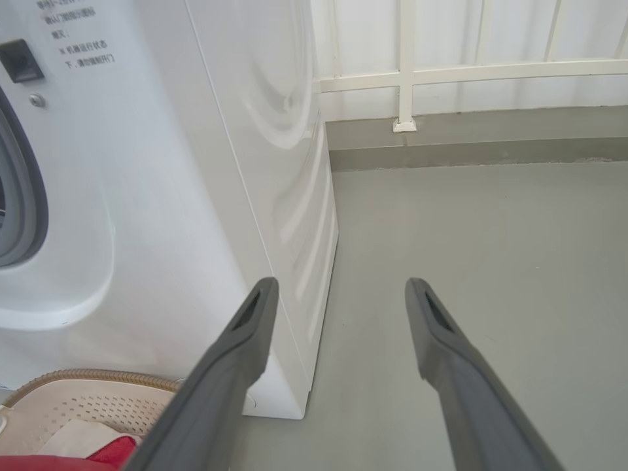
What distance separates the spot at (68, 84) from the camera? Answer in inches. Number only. 7.0
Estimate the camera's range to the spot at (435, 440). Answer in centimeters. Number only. 38.9
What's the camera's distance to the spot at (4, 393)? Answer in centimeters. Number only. 54.8
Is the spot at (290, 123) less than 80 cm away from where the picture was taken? Yes
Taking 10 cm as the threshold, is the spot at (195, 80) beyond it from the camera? Yes
